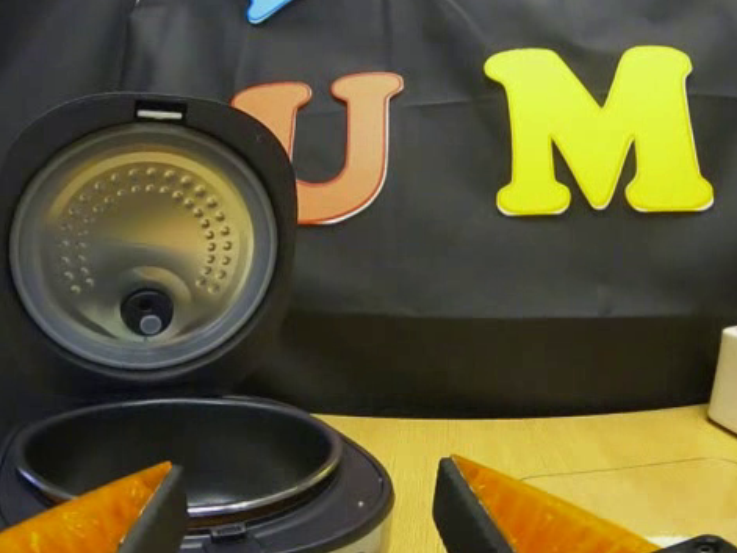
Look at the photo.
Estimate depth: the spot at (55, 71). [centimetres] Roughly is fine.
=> ~77cm
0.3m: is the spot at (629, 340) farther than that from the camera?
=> yes
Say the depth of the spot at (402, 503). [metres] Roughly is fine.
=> ~0.45m
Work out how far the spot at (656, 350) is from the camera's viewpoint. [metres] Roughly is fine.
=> ~0.63m
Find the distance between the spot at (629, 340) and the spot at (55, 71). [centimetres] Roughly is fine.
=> ~116cm
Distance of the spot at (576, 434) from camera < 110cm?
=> yes
